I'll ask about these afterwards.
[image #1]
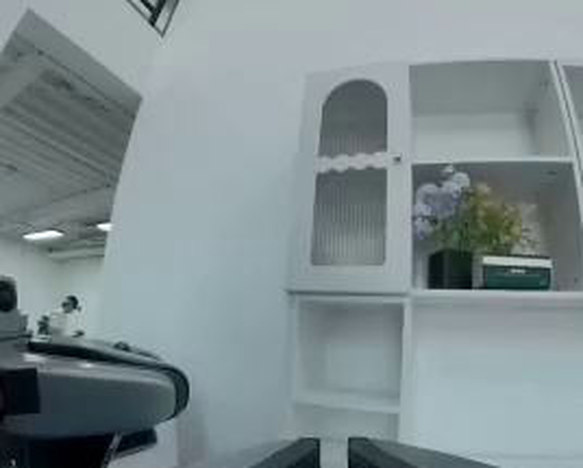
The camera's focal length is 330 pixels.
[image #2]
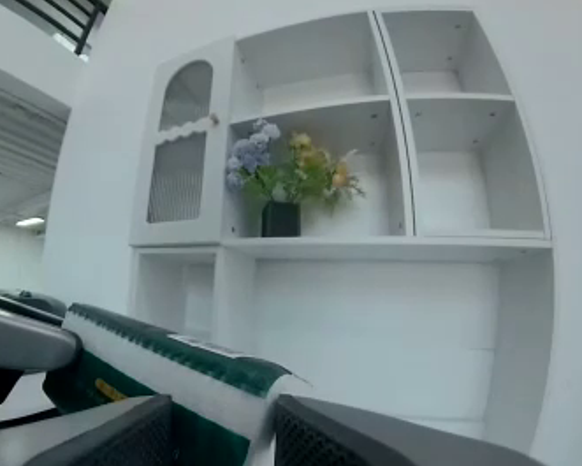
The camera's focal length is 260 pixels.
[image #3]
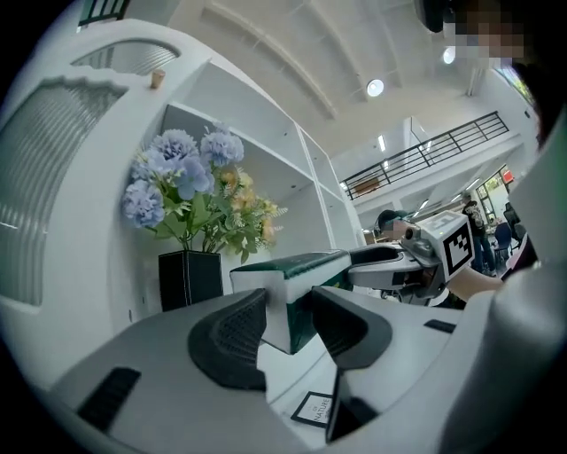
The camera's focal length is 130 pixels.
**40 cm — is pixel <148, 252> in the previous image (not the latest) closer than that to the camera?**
No

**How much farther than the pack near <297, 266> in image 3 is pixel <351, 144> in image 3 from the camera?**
416 cm

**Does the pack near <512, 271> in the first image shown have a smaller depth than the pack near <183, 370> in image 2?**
No

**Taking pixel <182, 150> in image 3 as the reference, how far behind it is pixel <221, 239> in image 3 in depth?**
11 cm

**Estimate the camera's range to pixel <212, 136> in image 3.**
13 cm

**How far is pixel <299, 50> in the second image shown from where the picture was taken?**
78 cm

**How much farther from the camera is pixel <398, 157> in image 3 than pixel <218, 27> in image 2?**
239 cm

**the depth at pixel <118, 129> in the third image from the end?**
237 cm

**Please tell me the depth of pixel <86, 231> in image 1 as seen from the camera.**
447 cm

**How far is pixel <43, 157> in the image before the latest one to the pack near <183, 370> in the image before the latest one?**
343 cm

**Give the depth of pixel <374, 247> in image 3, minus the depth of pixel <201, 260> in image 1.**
-103 cm

